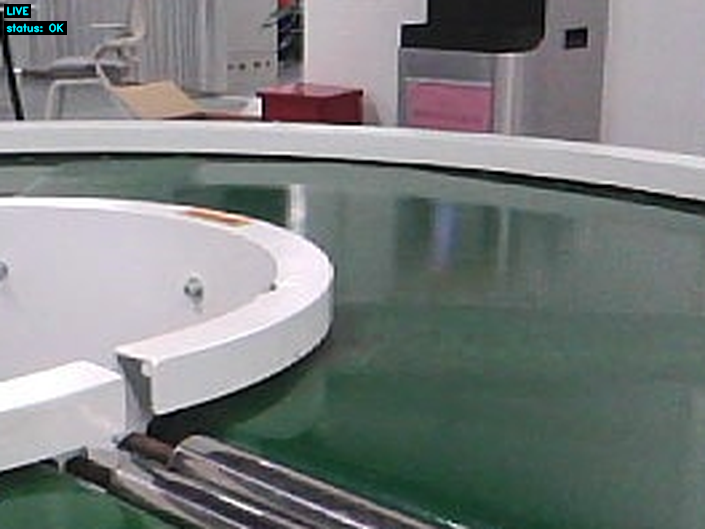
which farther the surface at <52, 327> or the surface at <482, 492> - the surface at <52, 327>
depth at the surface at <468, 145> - 1.521 metres
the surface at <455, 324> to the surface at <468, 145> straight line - 0.632 metres
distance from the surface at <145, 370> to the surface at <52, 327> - 0.464 metres
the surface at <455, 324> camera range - 0.917 metres
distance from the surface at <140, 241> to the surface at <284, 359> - 0.352 metres
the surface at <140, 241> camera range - 1.104 metres
